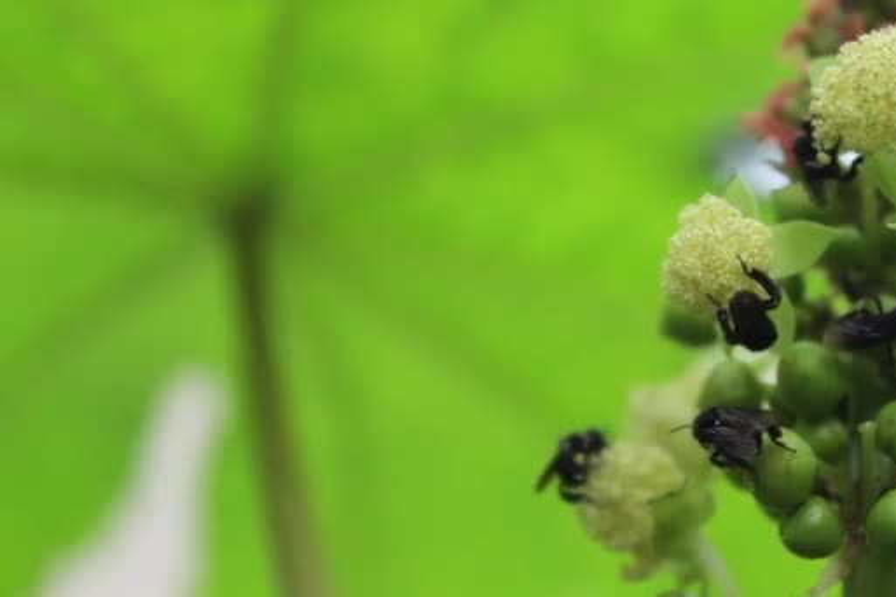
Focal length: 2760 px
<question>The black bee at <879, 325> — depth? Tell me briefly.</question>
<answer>Close to 18.8 cm.</answer>
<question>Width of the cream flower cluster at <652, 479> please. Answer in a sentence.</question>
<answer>I'd estimate 0.9 cm.</answer>
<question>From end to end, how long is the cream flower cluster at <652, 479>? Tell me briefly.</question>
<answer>Best guess, 1.7 cm.</answer>
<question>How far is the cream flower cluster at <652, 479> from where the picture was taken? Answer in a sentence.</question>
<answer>The depth is 21.0 cm.</answer>
